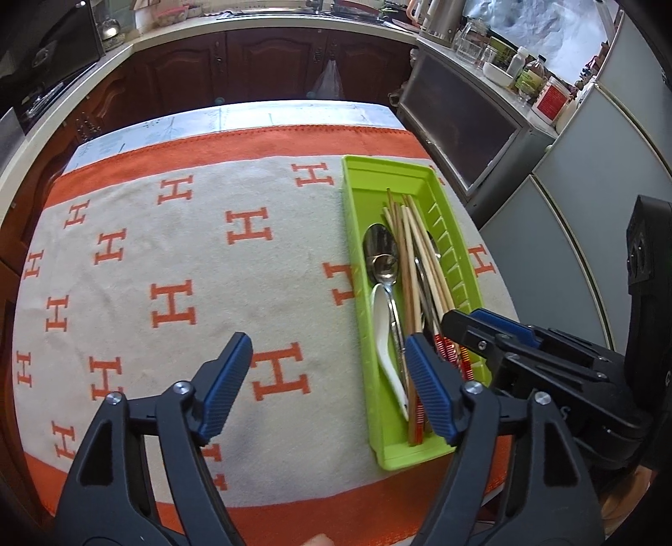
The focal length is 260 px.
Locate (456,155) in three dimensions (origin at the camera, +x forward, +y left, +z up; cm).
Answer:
(72.0, -41.9, 35.4)

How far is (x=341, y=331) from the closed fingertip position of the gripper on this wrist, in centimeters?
9.6

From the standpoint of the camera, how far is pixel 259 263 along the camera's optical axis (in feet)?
0.792

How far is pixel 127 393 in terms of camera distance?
0.157m

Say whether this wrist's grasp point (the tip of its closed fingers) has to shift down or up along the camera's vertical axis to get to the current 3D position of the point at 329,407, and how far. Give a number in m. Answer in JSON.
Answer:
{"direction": "down", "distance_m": 0.083}

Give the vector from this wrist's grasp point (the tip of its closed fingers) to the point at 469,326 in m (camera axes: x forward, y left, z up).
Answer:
(0.005, -0.085, -0.003)

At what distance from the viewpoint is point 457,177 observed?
2.365ft

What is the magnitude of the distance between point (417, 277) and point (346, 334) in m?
0.088

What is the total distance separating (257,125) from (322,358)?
1.154 ft

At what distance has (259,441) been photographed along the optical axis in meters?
0.166

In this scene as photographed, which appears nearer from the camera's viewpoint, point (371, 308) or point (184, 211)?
point (371, 308)

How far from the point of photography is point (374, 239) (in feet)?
0.802

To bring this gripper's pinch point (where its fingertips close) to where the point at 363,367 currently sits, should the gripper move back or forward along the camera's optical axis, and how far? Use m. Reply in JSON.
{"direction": "forward", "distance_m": 0.078}

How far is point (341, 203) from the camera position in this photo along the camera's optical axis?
29.4 centimetres

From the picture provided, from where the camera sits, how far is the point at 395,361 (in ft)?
0.698

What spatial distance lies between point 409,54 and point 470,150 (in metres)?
0.528

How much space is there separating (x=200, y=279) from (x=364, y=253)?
158 mm

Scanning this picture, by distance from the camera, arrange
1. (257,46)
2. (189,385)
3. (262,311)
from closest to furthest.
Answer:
(189,385) < (262,311) < (257,46)

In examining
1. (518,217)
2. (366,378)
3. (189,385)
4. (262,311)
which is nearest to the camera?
(189,385)

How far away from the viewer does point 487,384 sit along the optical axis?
18.1 centimetres

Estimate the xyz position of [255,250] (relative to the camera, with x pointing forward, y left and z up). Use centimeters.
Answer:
(24.7, 7.2, 1.2)

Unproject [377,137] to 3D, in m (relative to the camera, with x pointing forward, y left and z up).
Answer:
(0.380, -0.079, 0.206)

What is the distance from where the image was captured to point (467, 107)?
2.026 ft

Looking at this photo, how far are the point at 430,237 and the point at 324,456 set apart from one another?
247 mm

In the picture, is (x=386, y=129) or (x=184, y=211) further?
(x=386, y=129)

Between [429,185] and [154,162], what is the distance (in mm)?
378
